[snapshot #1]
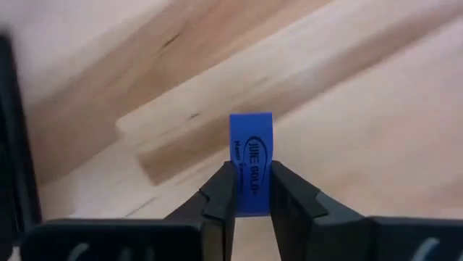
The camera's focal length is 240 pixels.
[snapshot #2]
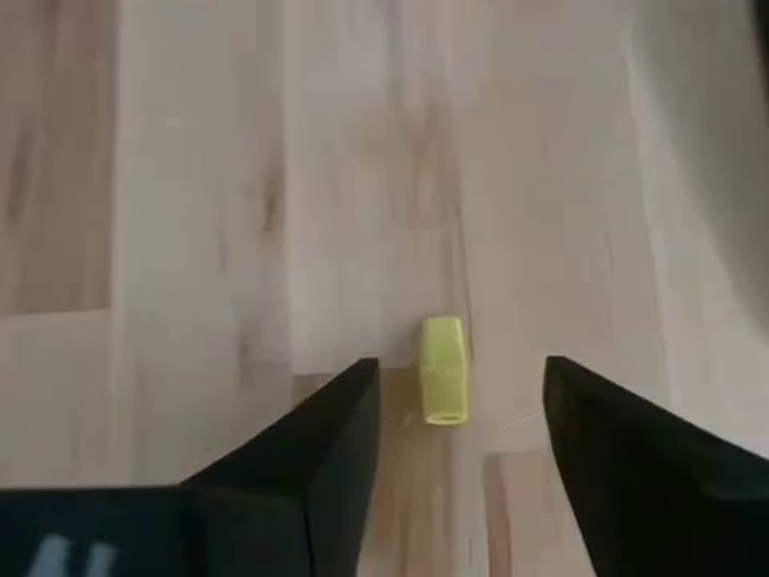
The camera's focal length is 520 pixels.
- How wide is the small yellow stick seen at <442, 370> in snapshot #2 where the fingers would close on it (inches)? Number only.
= 0.4
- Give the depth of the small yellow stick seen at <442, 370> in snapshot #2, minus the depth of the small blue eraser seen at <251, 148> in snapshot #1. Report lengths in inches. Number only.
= 0.9
